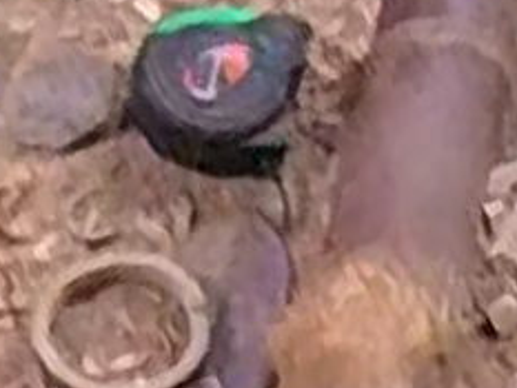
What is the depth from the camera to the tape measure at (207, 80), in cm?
79.0
